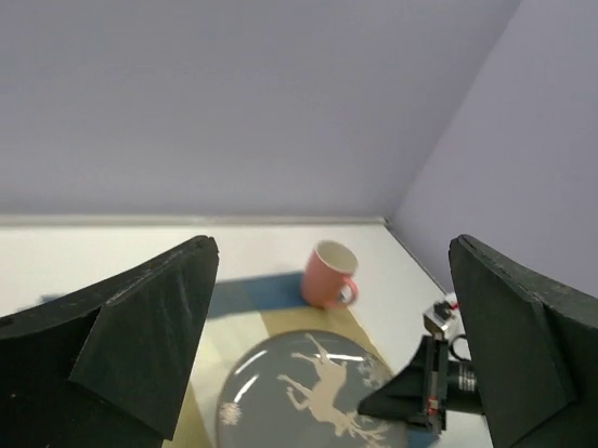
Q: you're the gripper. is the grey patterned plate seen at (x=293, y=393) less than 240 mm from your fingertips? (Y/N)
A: N
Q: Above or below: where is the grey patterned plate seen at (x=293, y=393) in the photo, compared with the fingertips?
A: below
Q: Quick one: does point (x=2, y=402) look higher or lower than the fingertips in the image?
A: lower
